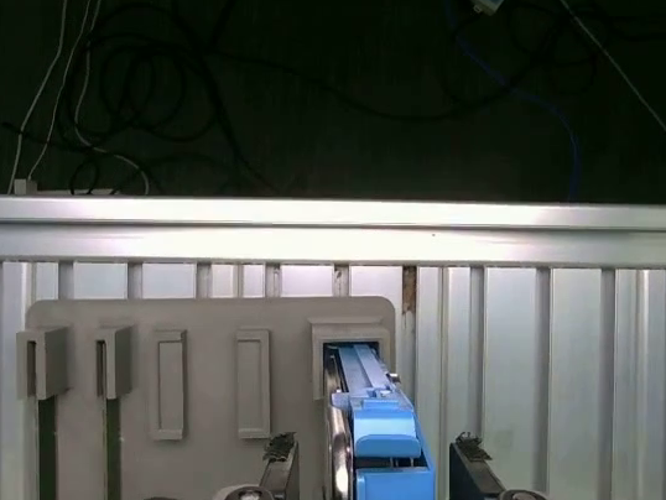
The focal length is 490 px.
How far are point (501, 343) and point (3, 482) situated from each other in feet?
0.99

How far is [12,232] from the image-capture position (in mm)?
280

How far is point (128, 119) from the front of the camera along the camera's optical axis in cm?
111.3

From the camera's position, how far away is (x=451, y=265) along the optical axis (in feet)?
0.95

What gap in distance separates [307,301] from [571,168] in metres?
1.07

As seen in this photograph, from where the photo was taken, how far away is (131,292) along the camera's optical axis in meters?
0.28

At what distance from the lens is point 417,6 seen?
3.700ft

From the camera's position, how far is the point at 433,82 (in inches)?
44.59

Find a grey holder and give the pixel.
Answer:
(207, 328)

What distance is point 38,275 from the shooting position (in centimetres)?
27.9

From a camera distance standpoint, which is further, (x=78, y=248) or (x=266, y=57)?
(x=266, y=57)

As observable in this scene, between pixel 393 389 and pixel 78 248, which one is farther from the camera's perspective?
pixel 78 248

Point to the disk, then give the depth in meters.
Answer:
[380, 451], 0.127 meters

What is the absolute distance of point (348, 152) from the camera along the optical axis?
112.4 cm

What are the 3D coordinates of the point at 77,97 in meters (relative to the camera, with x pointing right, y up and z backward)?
(-0.584, 0.349, -1.114)

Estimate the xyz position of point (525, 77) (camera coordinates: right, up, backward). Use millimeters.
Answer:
(449, 402, -1143)

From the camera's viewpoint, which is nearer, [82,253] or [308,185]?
[82,253]

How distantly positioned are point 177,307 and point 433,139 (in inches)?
37.88

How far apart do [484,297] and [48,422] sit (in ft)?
0.84
